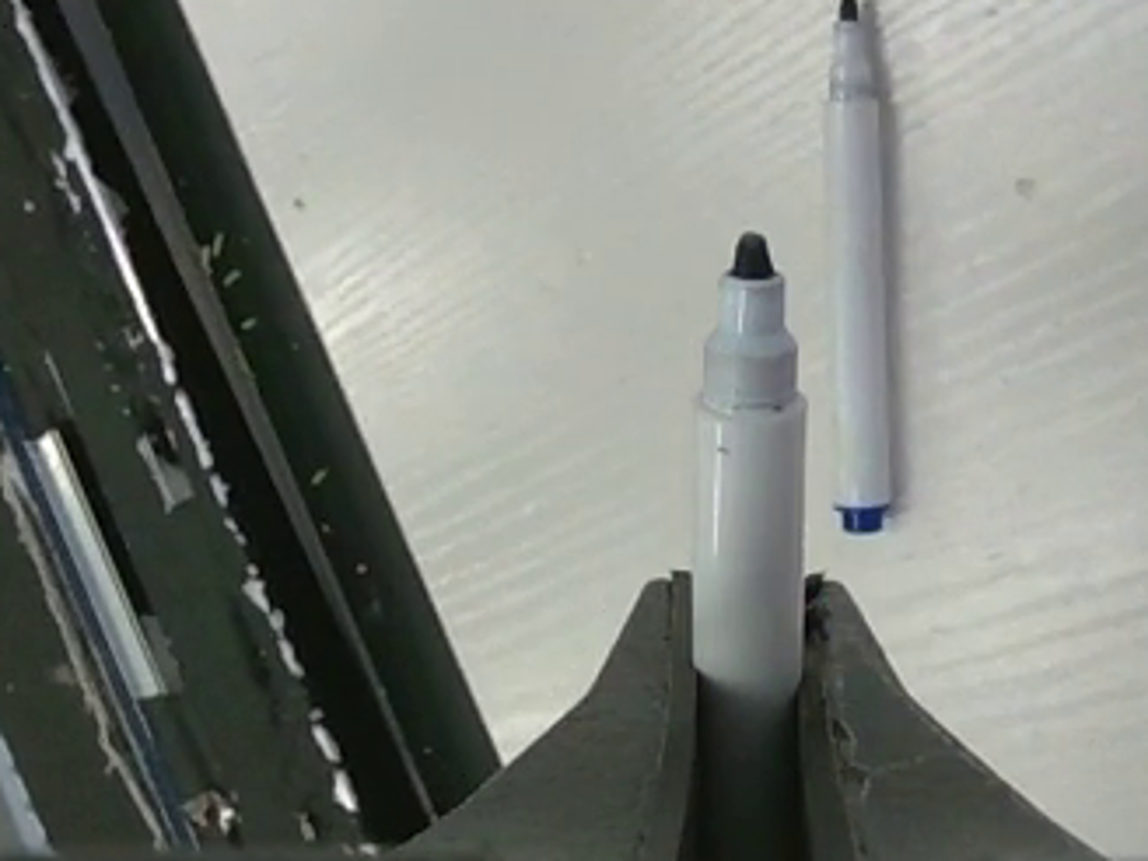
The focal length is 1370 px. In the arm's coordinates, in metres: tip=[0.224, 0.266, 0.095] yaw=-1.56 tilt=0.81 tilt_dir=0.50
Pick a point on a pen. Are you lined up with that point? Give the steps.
Pen: pixel (747, 600)
Spot straight below the gripper: (989, 461)
Offset right in the picture ≈ 0.017 m (measured parallel to the ground, though from here the point appears left of the landing spot)
Offset up in the picture ≈ 0.013 m (measured parallel to the ground, though from here the point appears below the landing spot)
Picture right, in the arm's axes = (cos(yaw), sin(yaw)) = (cos(-1.56), sin(-1.56)) = (0.011, -1.000)
Picture up, in the arm's axes = (-sin(yaw), cos(yaw)) = (1.000, 0.011)
Move = offset right * picture right + offset up * picture up = 0.017 * (0.011, -1.000) + 0.013 * (1.000, 0.011) = (0.013, -0.017) m
Goal = tip + move = (0.224, 0.266) + (0.013, -0.017) = (0.237, 0.249) m
Length of the move = sqrt(0.013^2 + (-0.017)^2) = 0.021 m
Lined up (within 0.02 m)? 0.021 >= 0.02, so no
